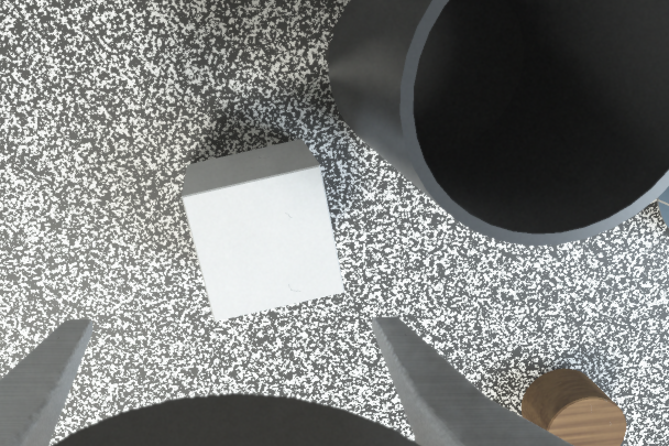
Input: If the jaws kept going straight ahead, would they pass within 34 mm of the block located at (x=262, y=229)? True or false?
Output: true
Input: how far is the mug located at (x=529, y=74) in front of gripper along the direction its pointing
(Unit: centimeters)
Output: 8 cm
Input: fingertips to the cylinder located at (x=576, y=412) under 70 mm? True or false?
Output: false
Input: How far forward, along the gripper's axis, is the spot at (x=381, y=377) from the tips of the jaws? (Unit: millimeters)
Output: 83 mm
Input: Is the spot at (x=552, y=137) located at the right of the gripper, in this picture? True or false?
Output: true
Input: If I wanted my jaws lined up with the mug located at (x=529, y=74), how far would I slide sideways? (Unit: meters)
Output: 0.11 m to the right
